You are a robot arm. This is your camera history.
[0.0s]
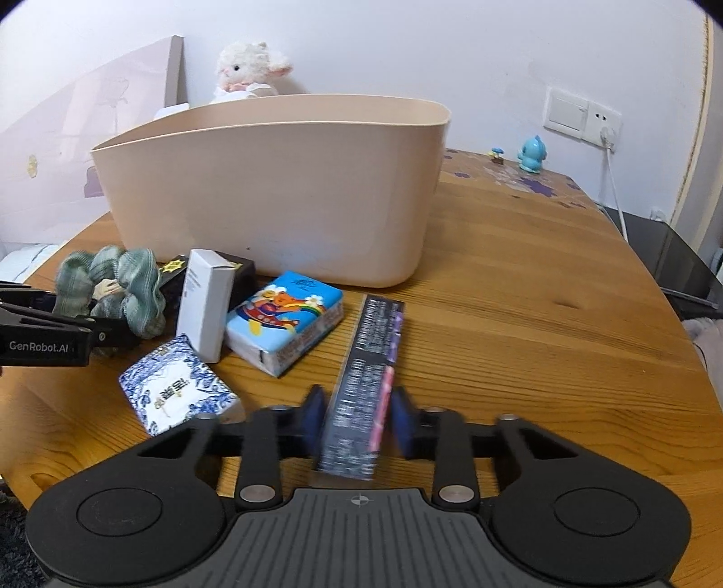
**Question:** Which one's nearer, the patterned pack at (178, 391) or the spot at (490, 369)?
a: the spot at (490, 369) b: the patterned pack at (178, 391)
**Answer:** b

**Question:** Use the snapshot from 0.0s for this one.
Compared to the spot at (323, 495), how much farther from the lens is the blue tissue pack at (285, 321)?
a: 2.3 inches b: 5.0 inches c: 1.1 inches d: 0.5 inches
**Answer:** b

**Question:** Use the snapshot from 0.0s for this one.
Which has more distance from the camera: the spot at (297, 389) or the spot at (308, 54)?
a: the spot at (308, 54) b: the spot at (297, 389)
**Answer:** a

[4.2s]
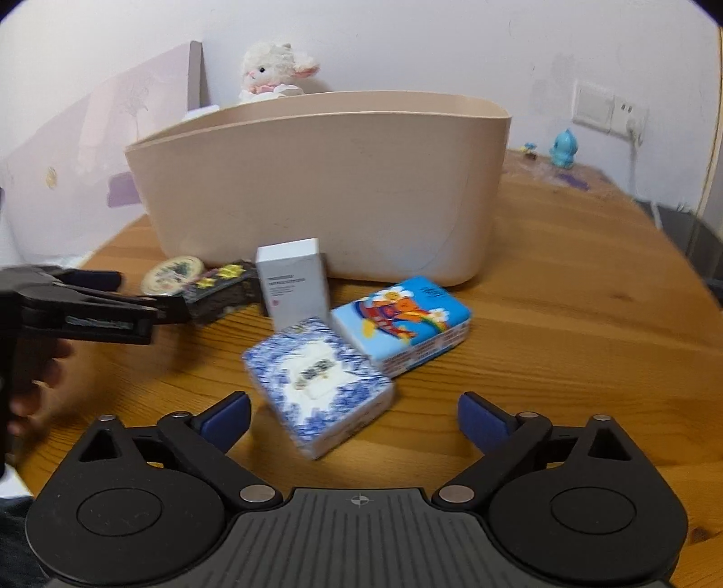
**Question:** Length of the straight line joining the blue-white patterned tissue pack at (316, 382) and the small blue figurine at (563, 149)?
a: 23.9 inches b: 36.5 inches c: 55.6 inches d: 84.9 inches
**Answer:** a

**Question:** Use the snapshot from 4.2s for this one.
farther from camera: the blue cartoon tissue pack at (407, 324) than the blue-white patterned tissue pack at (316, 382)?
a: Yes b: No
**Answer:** a

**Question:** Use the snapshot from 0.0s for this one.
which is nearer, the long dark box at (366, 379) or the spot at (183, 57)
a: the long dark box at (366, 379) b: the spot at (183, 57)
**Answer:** a

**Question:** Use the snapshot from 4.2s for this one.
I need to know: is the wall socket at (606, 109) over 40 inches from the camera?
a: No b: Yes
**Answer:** a

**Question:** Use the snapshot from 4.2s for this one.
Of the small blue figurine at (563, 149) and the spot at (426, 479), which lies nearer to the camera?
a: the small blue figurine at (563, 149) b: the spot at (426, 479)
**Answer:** b

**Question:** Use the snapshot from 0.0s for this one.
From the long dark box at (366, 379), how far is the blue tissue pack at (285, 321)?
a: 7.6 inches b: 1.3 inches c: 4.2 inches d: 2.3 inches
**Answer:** d

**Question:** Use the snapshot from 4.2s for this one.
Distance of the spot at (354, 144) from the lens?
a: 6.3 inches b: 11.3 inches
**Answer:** a

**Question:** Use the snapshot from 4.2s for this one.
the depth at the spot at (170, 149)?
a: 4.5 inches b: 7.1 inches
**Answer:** b

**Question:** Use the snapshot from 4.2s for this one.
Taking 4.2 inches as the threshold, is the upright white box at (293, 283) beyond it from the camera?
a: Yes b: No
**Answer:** a

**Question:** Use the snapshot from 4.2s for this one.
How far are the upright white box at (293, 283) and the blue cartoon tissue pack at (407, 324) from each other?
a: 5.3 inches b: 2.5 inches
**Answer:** b

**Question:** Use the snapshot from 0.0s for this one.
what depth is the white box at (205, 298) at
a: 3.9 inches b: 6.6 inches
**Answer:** b

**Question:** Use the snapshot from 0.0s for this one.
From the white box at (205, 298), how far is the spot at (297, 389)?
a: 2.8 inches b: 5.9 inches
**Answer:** a

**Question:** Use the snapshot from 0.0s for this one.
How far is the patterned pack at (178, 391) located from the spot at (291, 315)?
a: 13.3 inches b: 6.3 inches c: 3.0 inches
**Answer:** c

